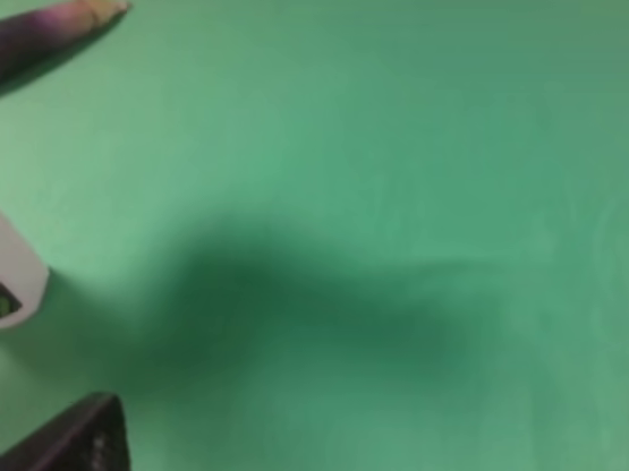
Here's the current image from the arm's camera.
(1) Is the bottle at (24, 273) positioned to the left or right of the gripper in this frame?
Solution: Left, no doubt.
(2) How far past the fingertips, in the pointing direction, is the bottle at (24, 273) (mm)?
Solution: The bottle at (24, 273): 277 mm.
